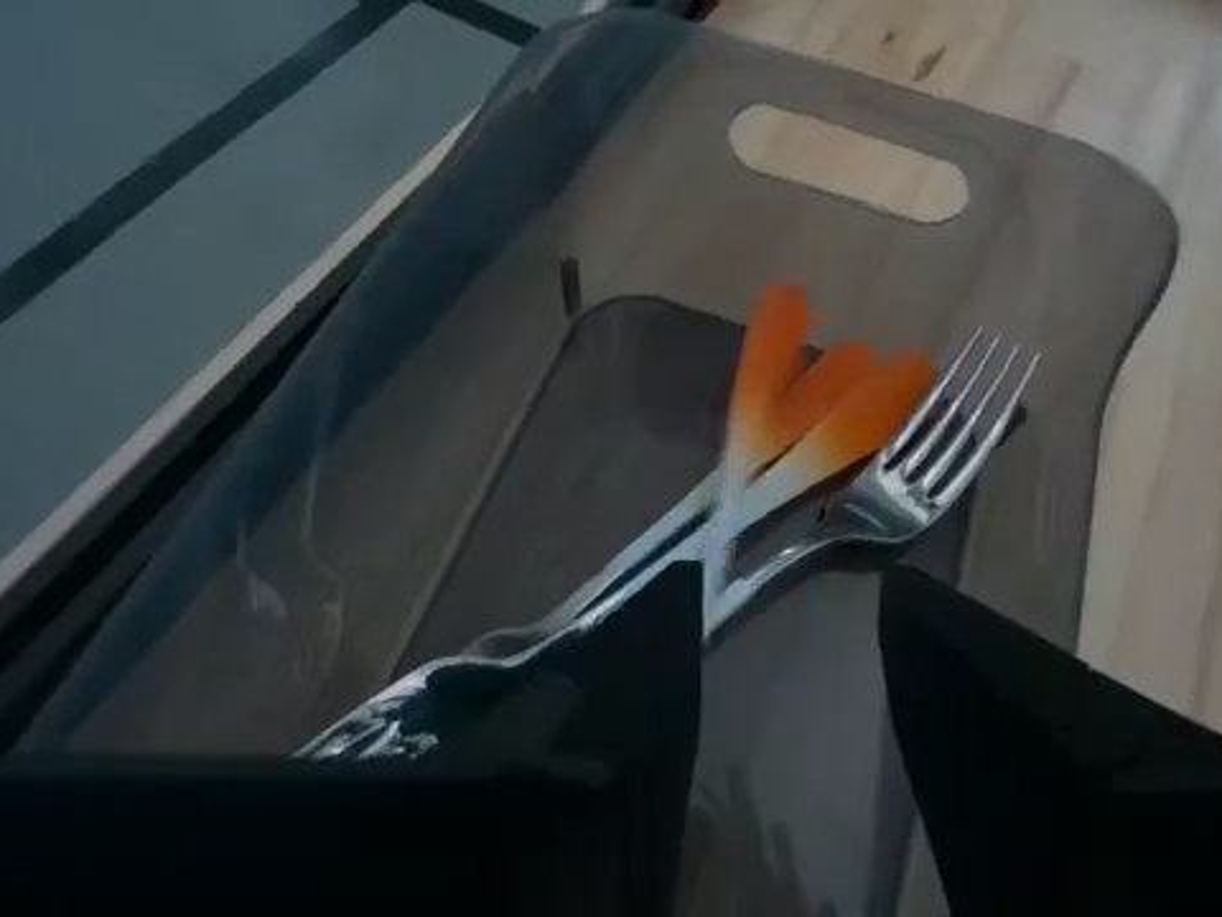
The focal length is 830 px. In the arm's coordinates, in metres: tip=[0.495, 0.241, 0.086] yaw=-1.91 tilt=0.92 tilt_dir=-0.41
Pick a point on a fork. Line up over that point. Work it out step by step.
Fork: pixel (920, 472)
Where the gripper would land: (743, 758)
Gap right in the picture ≈ 0.043 m
Gap up in the picture ≈ 0.065 m
Picture right, in the arm's axes = (cos(yaw), sin(yaw)) = (cos(-1.91), sin(-1.91)) = (-0.333, -0.943)
Picture up, in the arm's axes = (-sin(yaw), cos(yaw)) = (0.943, -0.333)
Move = gap right × picture right + gap up × picture up = 0.043 × (-0.333, -0.943) + 0.065 × (0.943, -0.333) = (0.047, -0.062) m
Goal = tip + move = (0.495, 0.241) + (0.047, -0.062) = (0.542, 0.179) m
Distance to move = √(0.047² + (-0.062)²) = 0.078 m
Lined up before the move (within 0.02 m)? 0.078 ≥ 0.02, so no
